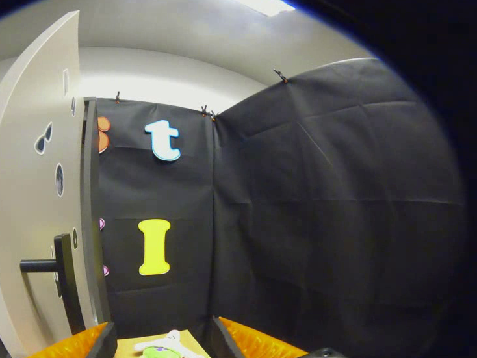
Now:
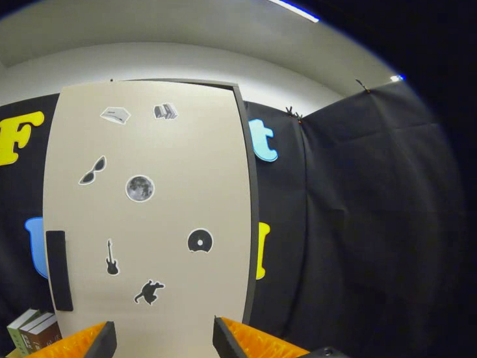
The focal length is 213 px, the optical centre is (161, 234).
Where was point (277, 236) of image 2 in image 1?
[179, 231]
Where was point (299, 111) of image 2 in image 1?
[216, 108]
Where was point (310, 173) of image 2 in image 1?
[218, 170]
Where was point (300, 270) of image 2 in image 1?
[210, 264]
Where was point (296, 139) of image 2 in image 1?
[206, 136]
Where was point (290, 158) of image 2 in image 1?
[196, 155]
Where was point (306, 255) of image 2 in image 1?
[214, 249]
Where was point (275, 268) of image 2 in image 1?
[180, 262]
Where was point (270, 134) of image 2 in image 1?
[174, 133]
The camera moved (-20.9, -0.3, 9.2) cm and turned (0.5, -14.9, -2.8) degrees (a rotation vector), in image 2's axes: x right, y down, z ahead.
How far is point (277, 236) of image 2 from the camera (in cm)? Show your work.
Match in image 1: (179, 231)
Lens distortion: too large to triangulate
Depth by eye ≈ 99.0 cm
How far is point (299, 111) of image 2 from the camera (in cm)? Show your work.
Match in image 1: (216, 108)
Lens distortion: too large to triangulate
Depth by eye ≈ 98.8 cm
